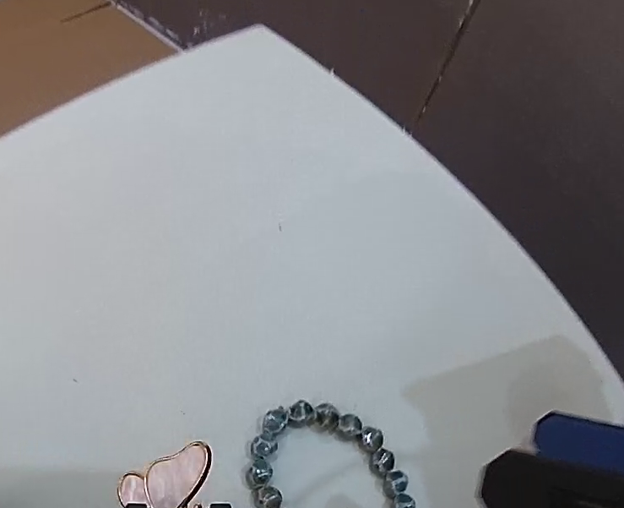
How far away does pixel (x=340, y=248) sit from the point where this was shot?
23.4 cm.
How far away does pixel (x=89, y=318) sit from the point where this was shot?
18.6 cm.
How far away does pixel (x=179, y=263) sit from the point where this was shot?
20.9 cm.
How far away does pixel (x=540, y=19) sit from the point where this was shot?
50.1 cm.
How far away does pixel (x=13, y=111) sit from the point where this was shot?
81.4 cm.
